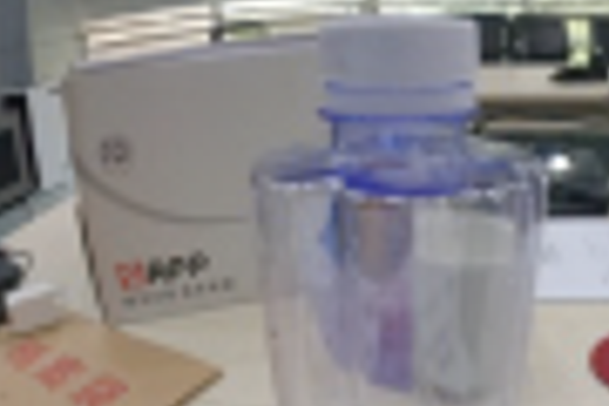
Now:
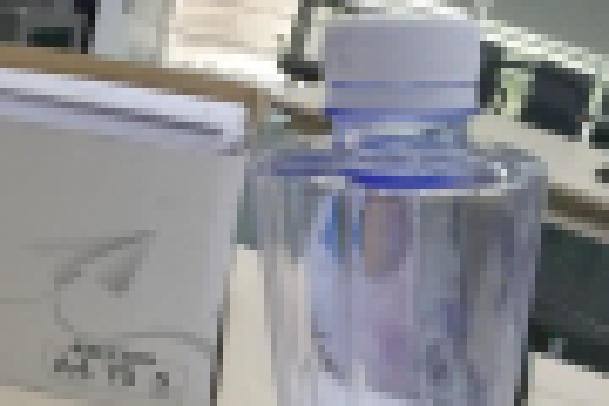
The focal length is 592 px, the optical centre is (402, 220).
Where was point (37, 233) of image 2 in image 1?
[291, 138]
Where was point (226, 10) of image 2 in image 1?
hidden
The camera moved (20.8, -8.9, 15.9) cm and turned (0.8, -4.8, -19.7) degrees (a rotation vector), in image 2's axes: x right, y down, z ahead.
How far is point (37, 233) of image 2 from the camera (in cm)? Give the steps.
Same point in image 1: (291, 138)
Lens distortion: too large to triangulate
Depth ≈ 32.6 cm
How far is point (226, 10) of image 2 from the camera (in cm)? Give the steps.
Same point in image 1: hidden, so can't triangulate
Depth ≈ 485.6 cm
